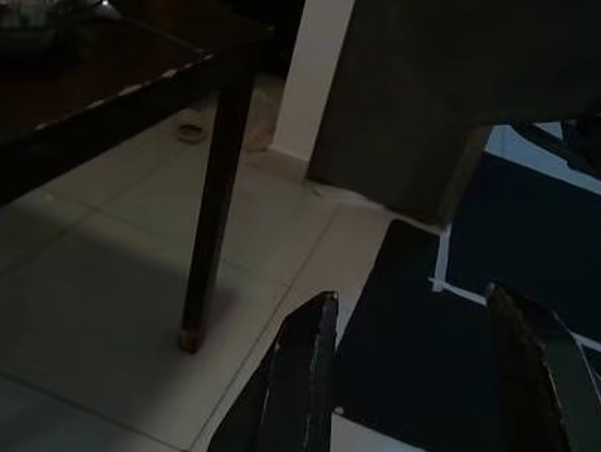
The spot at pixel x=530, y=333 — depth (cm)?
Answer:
8.3 centimetres
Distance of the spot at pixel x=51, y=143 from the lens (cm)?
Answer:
51.5 centimetres
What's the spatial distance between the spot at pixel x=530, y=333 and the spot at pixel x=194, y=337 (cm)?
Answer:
112.5 centimetres
